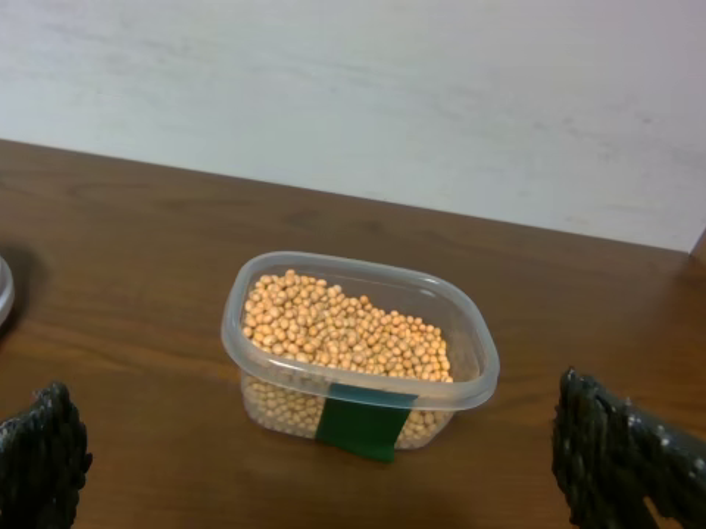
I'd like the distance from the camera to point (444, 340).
Approx. 0.339 meters.
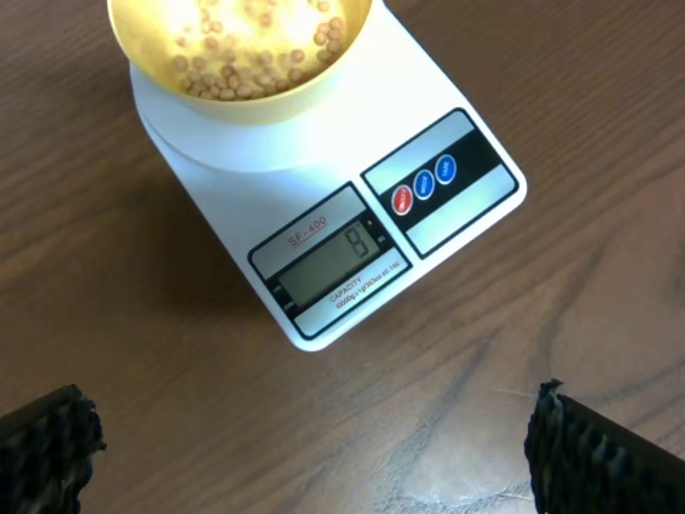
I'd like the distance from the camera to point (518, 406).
Approx. 0.244 meters.
